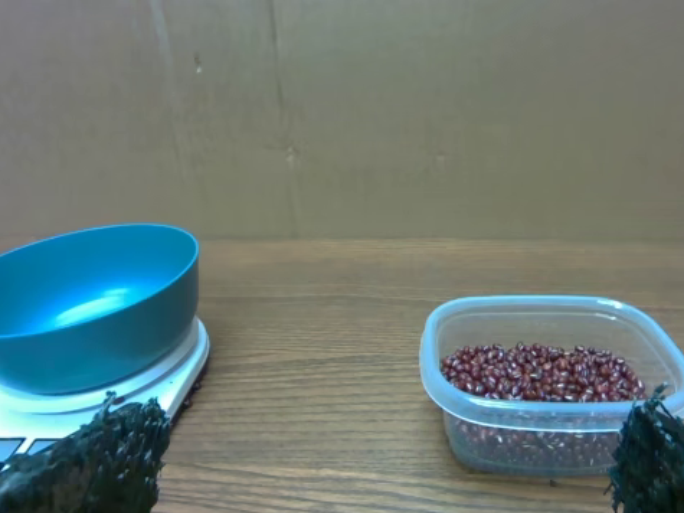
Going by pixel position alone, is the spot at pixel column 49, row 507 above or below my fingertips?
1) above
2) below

2

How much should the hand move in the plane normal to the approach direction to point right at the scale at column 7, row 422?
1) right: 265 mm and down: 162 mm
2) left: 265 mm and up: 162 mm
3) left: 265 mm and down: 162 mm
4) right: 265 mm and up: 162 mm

3

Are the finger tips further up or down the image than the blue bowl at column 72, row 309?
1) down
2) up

1

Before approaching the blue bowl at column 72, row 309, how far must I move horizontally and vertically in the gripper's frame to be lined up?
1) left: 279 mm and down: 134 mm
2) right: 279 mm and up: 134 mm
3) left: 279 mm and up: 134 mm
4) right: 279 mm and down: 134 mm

1

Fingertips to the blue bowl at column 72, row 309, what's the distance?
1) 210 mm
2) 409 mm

2

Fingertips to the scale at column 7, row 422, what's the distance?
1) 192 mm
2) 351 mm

2

